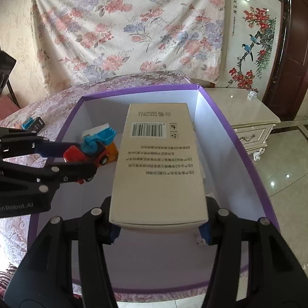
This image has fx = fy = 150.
longest dimension the barcode at (148,130) Answer: The true length of the barcode at (148,130), not its pixel size, is 23 mm.
For this image, determine the depth of the marble-topped cabinet at (246,111). Answer: The distance between the lens and the marble-topped cabinet at (246,111) is 804 mm.
